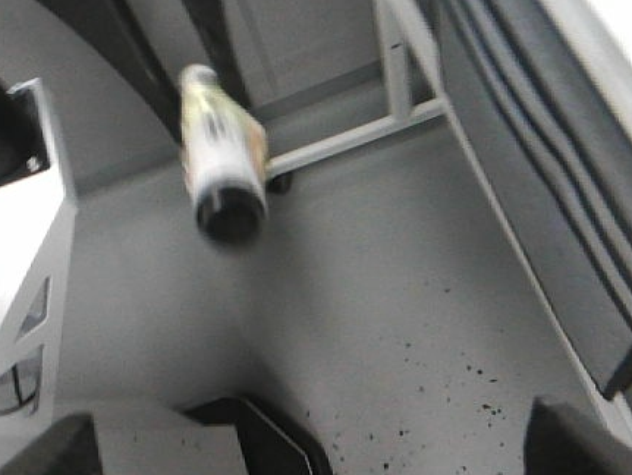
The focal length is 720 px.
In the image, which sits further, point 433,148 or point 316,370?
point 433,148

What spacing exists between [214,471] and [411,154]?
0.689 meters

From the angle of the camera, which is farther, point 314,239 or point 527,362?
point 314,239

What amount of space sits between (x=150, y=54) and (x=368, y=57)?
107.0cm

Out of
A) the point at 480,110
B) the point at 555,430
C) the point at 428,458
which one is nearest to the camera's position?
the point at 555,430

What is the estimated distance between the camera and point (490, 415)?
1.090 meters

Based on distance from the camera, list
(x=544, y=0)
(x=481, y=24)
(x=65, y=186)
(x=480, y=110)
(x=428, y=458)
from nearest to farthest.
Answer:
(x=544, y=0), (x=65, y=186), (x=481, y=24), (x=480, y=110), (x=428, y=458)

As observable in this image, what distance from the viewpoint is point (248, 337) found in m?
1.227

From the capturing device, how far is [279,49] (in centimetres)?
117.4

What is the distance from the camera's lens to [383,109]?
52.14 inches

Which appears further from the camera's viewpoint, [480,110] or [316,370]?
[316,370]

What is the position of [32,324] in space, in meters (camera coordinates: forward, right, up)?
(0.561, -0.221, -0.068)

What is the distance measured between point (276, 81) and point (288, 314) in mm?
401

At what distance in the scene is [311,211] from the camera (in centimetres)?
130.7

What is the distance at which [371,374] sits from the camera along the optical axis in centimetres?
115.4

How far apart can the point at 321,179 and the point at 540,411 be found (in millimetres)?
1230

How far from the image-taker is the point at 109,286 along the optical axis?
1.327 meters

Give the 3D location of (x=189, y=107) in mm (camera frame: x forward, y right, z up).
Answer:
(203, -35, 36)

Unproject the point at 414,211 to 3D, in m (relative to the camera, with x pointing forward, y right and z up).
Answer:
(1.265, 0.173, 0.045)

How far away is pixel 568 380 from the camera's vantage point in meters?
1.091

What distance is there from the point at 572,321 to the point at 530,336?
49.0cm

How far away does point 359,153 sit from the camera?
1337mm

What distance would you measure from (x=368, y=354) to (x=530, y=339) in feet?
0.840
